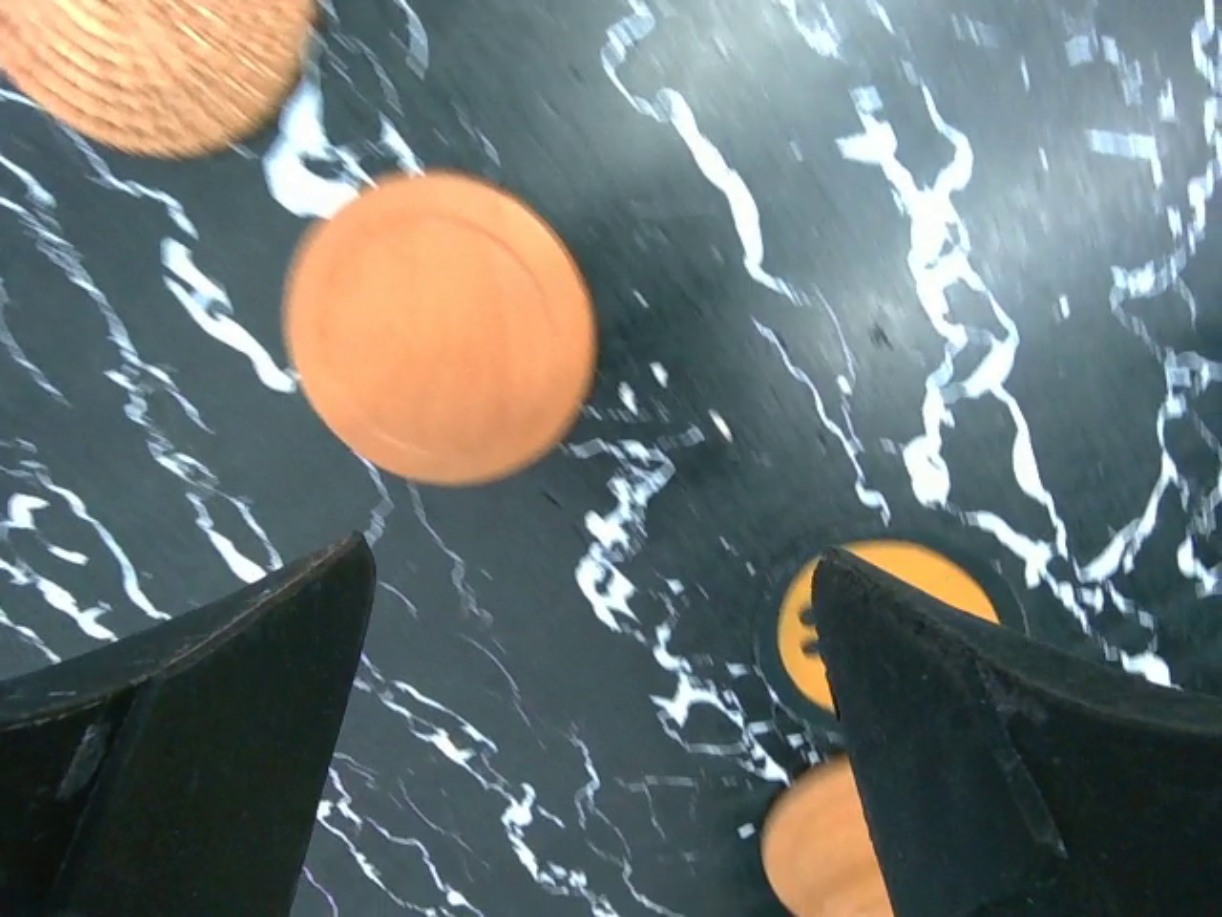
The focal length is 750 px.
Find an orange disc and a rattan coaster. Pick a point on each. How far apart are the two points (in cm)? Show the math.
Orange disc: pixel (440, 314), depth ≈ 21.2 cm
Rattan coaster: pixel (155, 77), depth ≈ 19.6 cm
Offset in the image plane ≈ 9.4 cm
Depth offset = 21.2 − 19.6 = 1.6 cm
Straight-line distance = √(offset in the image plane² + depth offset²) = √(9.4² + 1.6²) = 9.5 cm
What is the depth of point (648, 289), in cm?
21.1
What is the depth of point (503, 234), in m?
0.202
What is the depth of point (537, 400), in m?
0.219
